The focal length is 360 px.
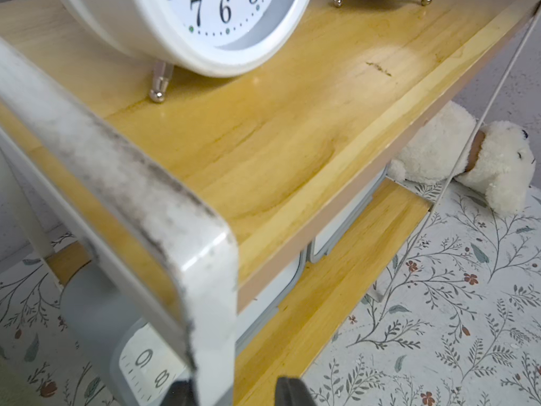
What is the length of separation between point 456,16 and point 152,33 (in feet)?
0.572

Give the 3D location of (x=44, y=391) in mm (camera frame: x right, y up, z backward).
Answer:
(-234, -182, -356)

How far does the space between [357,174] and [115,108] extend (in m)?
0.082

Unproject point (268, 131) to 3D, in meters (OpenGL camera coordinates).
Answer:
(-0.001, 0.022, -0.117)

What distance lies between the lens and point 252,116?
12.1cm

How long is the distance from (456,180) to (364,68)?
0.556 m

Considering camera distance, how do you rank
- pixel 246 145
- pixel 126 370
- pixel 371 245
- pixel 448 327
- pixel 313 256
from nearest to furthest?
pixel 246 145
pixel 126 370
pixel 313 256
pixel 371 245
pixel 448 327

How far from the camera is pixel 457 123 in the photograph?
0.556 m

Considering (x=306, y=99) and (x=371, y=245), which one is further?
(x=371, y=245)

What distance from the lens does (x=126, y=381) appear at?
163mm

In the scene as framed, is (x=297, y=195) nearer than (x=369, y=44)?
Yes

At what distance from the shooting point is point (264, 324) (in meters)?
0.252

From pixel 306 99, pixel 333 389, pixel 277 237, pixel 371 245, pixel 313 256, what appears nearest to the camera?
pixel 277 237

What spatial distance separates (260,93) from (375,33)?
0.262ft

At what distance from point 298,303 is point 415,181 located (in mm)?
406

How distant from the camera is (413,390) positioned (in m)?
0.397

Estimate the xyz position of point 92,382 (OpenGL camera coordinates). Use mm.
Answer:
(-189, -177, -368)

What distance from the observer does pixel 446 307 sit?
47.1 centimetres

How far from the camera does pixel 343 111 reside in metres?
0.129

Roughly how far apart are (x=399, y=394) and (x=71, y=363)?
0.355 metres

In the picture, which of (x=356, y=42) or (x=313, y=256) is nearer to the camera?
(x=356, y=42)

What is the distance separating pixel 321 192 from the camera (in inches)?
4.01

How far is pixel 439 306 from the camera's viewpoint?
18.50 inches
